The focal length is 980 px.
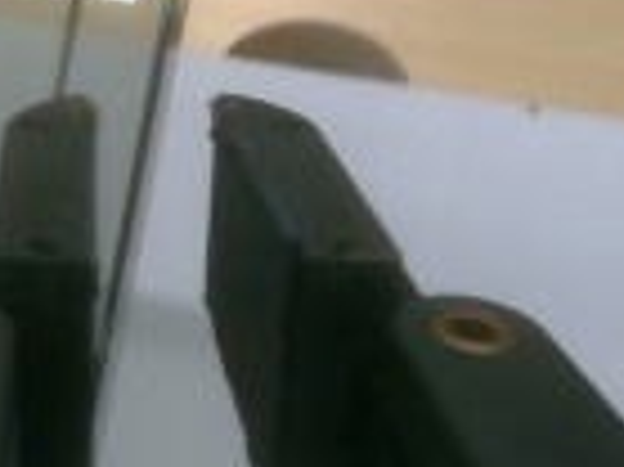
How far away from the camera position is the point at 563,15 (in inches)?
11.27

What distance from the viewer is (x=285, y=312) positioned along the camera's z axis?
8.2 centimetres

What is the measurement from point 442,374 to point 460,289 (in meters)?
0.14

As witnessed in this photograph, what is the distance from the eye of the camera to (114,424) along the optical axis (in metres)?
0.18

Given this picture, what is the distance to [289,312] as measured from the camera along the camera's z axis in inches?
3.17

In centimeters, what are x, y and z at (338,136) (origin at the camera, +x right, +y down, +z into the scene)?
(0.5, -2.2, 22.4)

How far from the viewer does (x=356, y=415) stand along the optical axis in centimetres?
8.3

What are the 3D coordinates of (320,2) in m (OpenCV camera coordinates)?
(0.002, -0.065, 0.280)

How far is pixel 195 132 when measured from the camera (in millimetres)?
219

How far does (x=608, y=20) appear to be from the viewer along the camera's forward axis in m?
0.29

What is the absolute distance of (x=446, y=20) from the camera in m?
0.28

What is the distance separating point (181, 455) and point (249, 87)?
90 mm

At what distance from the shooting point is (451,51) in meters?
0.27

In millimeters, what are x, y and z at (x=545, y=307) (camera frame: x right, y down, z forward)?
(43, 13, 206)
